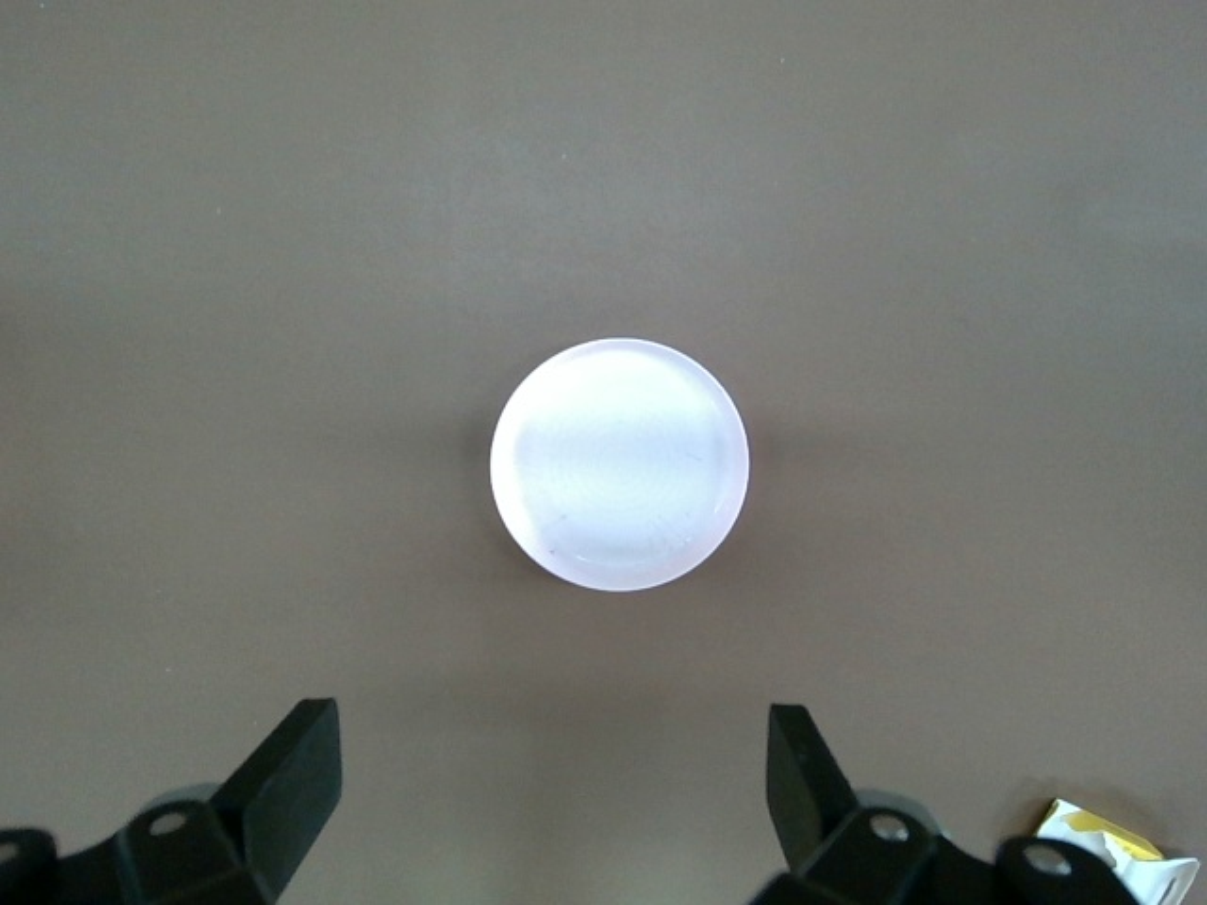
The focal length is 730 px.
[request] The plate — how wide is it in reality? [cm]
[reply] around 18.4 centimeters
